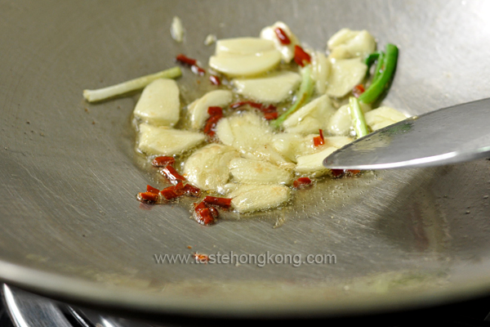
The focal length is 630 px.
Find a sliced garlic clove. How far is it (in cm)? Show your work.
Pixel: (245, 63)
Endpoints: (210, 65), (280, 60)
Span in pixels = sqrt((280 - 210)**2 + (65 - 60)**2) = 70 px
Physical span ~ 2.7 cm
Depth = focal length * physical span / span in pixels = 630 * 2.7 / 70 = 24.3 cm
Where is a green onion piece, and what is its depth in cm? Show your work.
Pixel: (129, 85)
Endpoints: (85, 98), (180, 70)
Span in pixels = sqrt((180 - 85)**2 + (98 - 70)**2) = 99 px
Physical span ~ 3.7 cm
Depth = focal length * physical span / span in pixels = 630 * 3.7 / 99 = 23.5 cm
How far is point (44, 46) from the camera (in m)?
0.234
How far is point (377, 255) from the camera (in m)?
0.176
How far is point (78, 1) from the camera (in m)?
0.250
